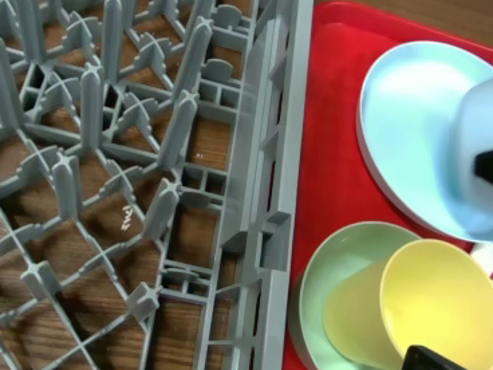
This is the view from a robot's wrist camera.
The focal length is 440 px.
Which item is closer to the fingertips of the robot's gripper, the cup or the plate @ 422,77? The cup.
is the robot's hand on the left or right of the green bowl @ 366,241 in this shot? Left.
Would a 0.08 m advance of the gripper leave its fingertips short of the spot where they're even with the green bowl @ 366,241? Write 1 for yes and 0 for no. 1
